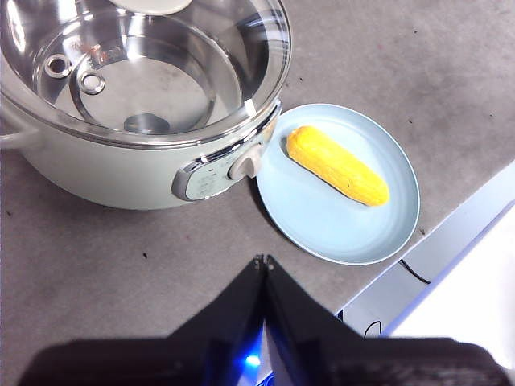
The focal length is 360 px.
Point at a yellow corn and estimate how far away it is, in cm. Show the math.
Pixel: (337, 164)
Endpoints: (290, 133), (388, 199)
Apparent size = √((388 − 290)² + (199 − 133)²) = 118 px
Physical size ≈ 13.5 cm
Depth = focal length × physical size ÷ apparent size = 360 × 13.5 ÷ 118 = 41.2 cm
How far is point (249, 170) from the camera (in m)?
0.316
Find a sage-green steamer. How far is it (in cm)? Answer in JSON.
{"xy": [105, 172], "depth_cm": 27.3}
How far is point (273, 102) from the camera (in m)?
0.302
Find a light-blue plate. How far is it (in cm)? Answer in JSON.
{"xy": [322, 229], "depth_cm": 40.3}
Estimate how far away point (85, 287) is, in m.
0.326
